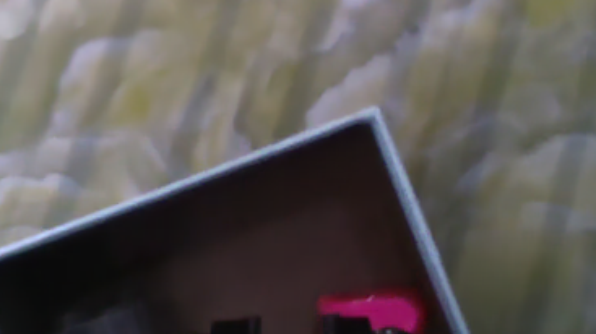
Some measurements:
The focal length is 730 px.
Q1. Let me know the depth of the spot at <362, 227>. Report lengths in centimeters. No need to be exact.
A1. Roughly 30 cm.

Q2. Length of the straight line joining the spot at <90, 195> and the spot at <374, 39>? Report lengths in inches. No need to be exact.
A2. Somewhere around 5 in.

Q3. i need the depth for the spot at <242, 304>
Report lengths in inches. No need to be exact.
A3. I'd estimate 12 in.

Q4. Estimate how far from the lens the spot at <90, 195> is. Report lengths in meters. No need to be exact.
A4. It's about 0.31 m away.

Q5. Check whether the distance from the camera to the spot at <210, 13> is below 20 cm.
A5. no

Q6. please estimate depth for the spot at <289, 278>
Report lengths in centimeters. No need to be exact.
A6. The camera is 30 cm from the spot at <289, 278>.

